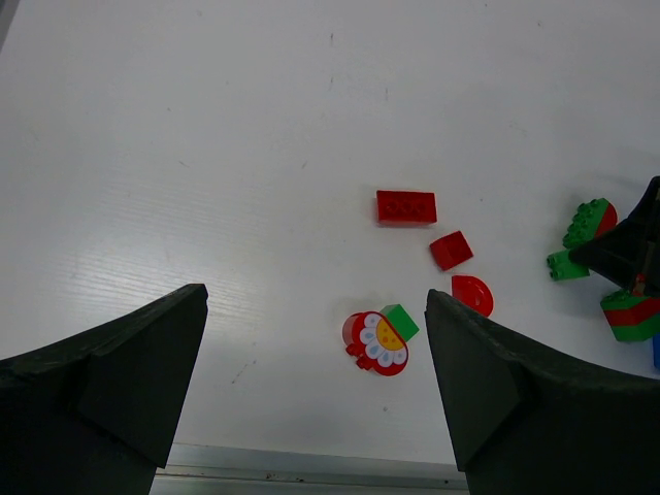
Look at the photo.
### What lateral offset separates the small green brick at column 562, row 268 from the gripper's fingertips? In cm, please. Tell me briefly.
Roughly 25.8 centimetres right.

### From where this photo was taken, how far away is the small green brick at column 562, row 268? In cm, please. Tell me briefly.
43.9 centimetres from the camera.

